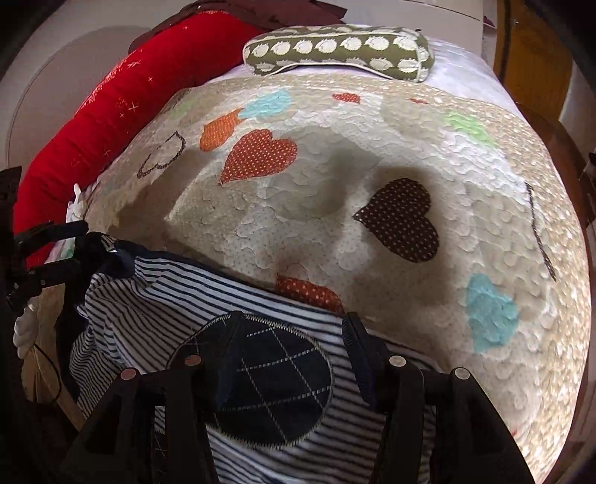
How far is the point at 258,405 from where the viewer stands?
0.407 feet

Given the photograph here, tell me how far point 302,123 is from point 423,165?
15.2cm

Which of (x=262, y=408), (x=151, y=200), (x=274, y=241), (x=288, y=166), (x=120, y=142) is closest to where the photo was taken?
(x=262, y=408)

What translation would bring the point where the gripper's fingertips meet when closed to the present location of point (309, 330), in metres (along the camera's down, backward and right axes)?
(0.011, -0.015, 0.009)

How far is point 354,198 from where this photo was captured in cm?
18.4

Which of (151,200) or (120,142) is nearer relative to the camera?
(151,200)

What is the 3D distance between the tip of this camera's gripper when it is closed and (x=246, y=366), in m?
0.05

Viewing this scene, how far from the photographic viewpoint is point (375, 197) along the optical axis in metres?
0.18

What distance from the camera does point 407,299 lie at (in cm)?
13.9

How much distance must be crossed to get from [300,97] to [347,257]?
0.27 meters

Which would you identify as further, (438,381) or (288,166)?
(288,166)

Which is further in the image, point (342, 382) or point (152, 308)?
point (152, 308)

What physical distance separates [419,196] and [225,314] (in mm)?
184

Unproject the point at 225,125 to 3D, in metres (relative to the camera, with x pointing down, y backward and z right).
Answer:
(-0.199, -0.295, -0.104)

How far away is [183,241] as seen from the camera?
0.20 metres

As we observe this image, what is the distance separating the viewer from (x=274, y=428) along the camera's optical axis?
115mm

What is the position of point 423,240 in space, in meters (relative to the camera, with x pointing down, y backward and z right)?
(-0.012, -0.153, 0.098)

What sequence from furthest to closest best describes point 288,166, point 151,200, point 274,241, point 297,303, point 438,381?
point 151,200 → point 288,166 → point 274,241 → point 297,303 → point 438,381

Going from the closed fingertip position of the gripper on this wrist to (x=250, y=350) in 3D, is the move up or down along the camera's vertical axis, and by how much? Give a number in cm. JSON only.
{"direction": "down", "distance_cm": 2.5}

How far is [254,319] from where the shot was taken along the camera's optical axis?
154mm

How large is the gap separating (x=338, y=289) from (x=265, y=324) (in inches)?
2.16

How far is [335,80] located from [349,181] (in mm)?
256

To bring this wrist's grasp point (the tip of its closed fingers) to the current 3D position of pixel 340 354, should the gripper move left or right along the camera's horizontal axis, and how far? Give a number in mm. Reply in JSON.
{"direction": "right", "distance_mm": 28}

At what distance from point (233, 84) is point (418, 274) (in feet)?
1.69

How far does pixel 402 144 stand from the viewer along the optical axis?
20.1 cm

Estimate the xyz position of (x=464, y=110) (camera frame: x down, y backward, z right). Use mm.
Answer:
(-222, -218, 258)

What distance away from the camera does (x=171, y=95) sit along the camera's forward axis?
0.42m
